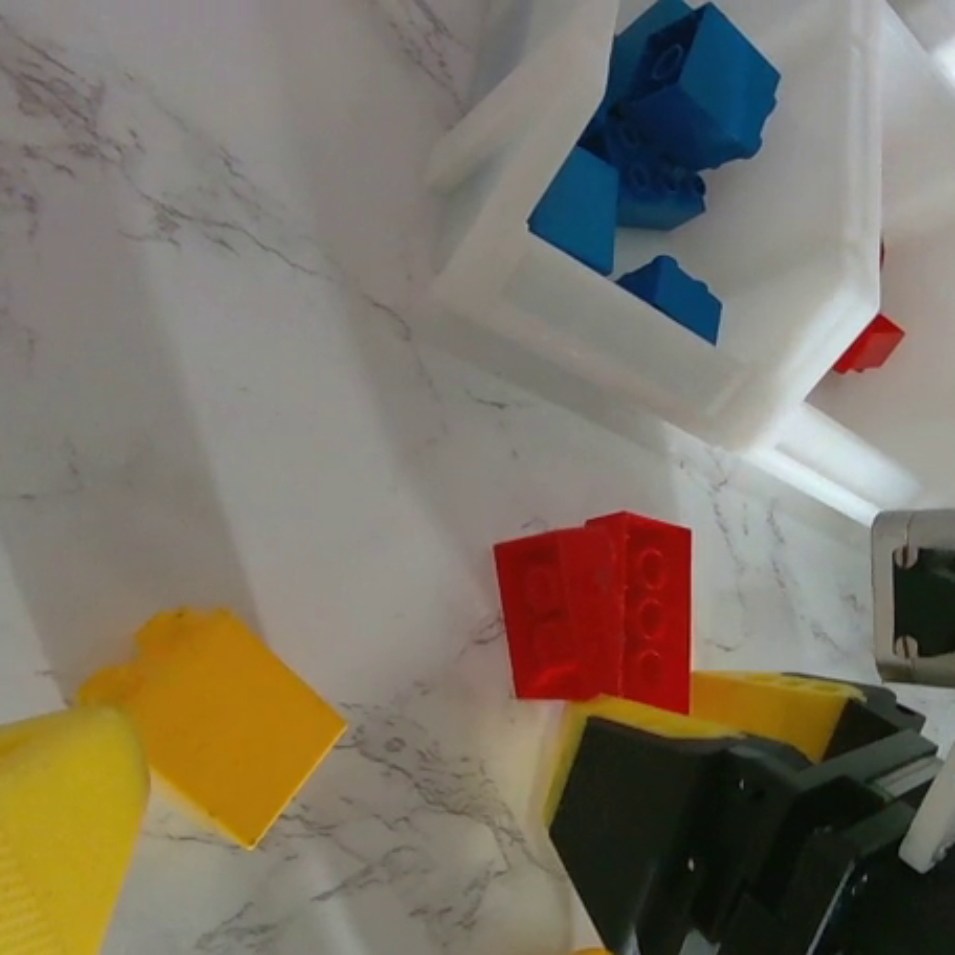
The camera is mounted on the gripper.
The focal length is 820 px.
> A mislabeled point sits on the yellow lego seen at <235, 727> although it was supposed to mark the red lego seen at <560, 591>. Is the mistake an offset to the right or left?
Left
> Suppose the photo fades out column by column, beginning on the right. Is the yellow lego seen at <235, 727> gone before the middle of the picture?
No
